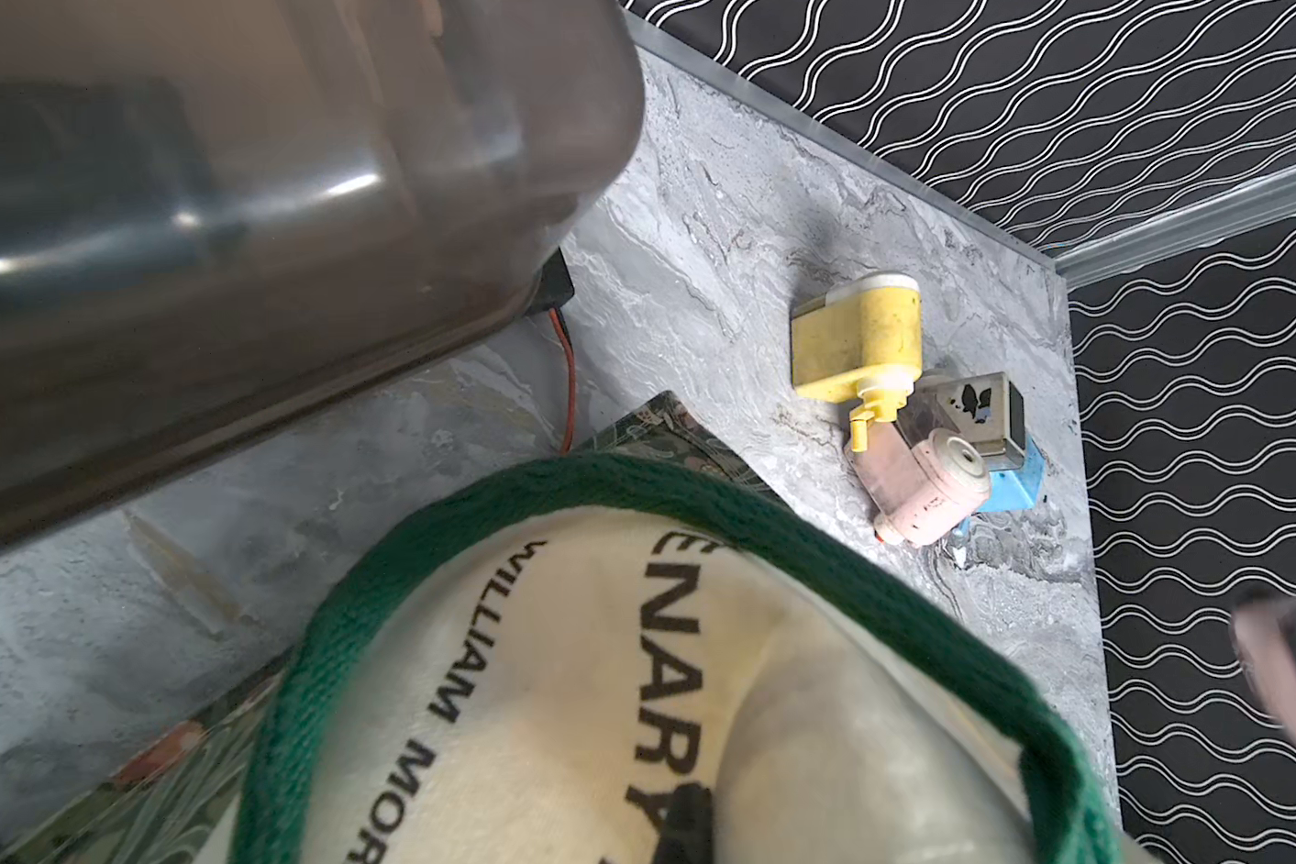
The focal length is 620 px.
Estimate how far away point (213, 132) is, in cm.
7.2
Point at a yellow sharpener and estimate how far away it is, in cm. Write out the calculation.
Pixel: (852, 330)
Opposite edges: (791, 364), (921, 360)
Size in pixels = √((921 - 791)² + (364 - 360)²) = 130 px
True size ≈ 8.7 cm
Depth = focal length · true size / size in pixels = 620 · 8.7 / 130 = 41.5 cm
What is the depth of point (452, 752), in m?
0.123
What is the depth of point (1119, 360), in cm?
76.4
